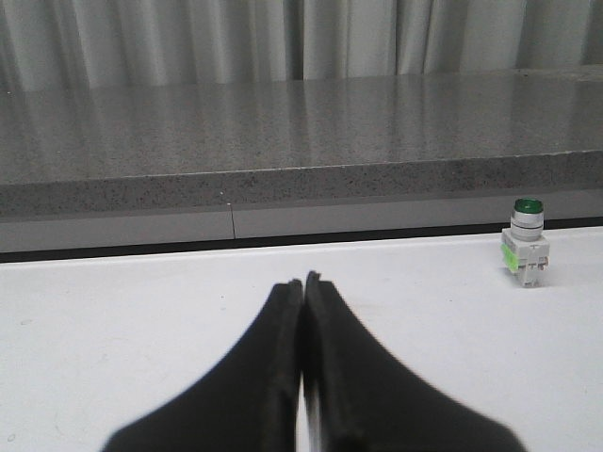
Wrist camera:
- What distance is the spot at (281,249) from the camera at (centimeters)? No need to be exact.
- Approximately 54 cm.
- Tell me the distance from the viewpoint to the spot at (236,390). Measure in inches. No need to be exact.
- Approximately 3 in.
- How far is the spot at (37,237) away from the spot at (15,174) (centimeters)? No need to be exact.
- Approximately 7 cm.
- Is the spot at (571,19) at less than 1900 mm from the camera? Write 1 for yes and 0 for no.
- 1
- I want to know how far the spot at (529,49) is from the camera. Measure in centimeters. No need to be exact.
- Approximately 114 cm.
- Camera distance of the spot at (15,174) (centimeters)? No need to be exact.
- Approximately 53 cm.
